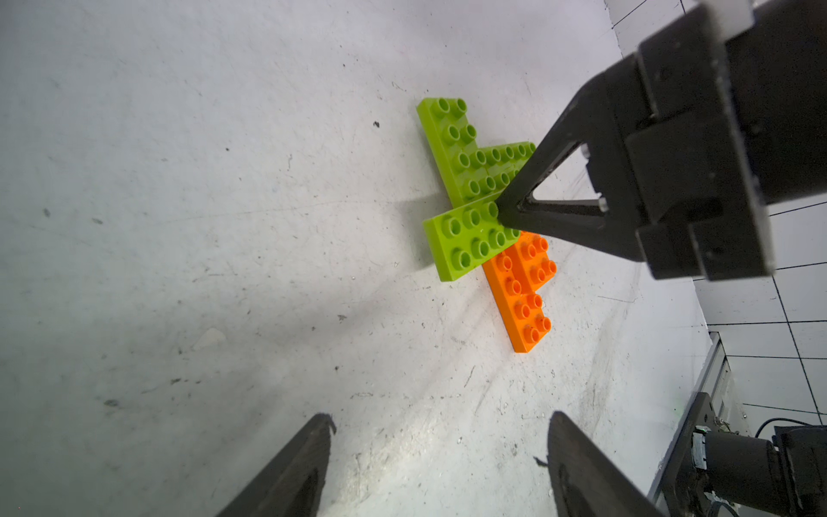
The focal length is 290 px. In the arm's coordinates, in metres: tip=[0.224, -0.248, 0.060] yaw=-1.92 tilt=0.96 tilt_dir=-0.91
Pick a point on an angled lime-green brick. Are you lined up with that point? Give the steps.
Angled lime-green brick: at (466, 234)
Spot straight below the gripper: (365, 405)
Error right in the picture ≈ 0.040 m
Error up in the picture ≈ 0.077 m
Picture right, in the arm's axes = (cos(yaw), sin(yaw)) = (cos(-1.92), sin(-1.92)) = (-0.342, -0.940)
Picture up, in the arm's axes = (-sin(yaw), cos(yaw)) = (0.940, -0.342)
Move = error right · picture right + error up · picture up = 0.040 · (-0.342, -0.940) + 0.077 · (0.940, -0.342) = (0.059, -0.064) m
Target = tip + move = (0.224, -0.248) + (0.059, -0.064) = (0.283, -0.312) m
Distance to move = √(0.059² + (-0.064)²) = 0.087 m
Lined up (within 0.02 m)? 0.087 ≥ 0.02, so no
